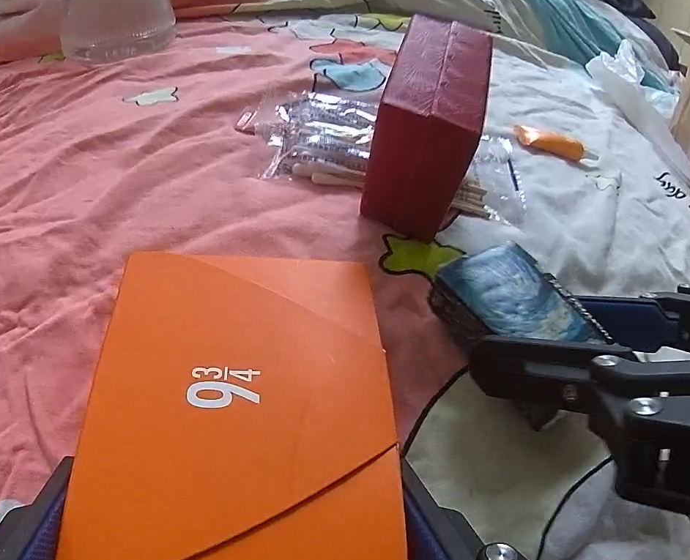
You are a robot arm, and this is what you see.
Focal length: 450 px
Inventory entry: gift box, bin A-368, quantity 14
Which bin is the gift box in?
A-368
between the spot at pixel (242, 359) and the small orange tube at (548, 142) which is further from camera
The more distant is the small orange tube at (548, 142).
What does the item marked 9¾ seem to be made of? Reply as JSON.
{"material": "cardboard"}
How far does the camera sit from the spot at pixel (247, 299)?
The camera is 4.9 in from the spot at pixel (247, 299).
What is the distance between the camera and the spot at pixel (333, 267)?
Its depth is about 5.5 in.
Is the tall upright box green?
No, it's dark red.
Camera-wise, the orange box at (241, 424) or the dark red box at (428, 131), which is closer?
The orange box sits closer.
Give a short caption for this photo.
Boxes and small items on a bed
